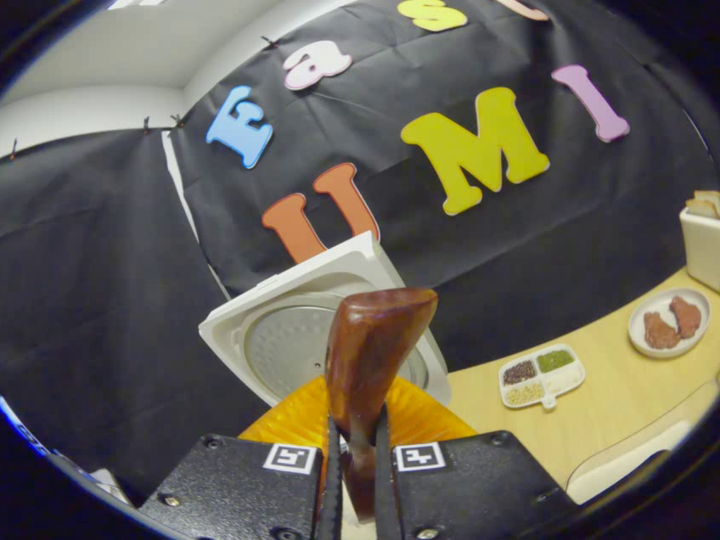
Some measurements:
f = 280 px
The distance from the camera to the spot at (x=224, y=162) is 0.79 metres.
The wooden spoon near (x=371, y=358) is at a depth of 0.08 metres.
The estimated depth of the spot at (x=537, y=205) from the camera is 0.60 metres.
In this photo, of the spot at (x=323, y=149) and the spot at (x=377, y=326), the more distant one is the spot at (x=323, y=149).
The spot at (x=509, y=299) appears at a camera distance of 0.67 metres.
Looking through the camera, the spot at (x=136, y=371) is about 0.54 metres away.
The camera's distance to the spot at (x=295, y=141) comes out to 0.71 metres.
